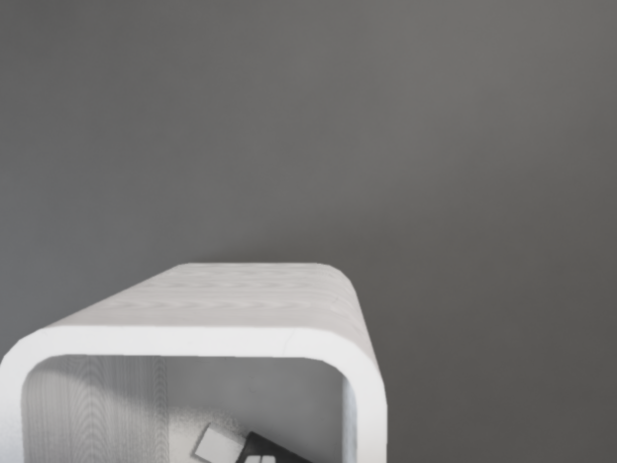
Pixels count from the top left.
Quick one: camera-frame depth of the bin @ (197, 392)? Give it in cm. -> It's roughly 18.4cm from the lens.
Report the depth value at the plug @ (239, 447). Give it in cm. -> About 17.3cm from the camera.
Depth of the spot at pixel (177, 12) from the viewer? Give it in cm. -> The depth is 17.4cm.
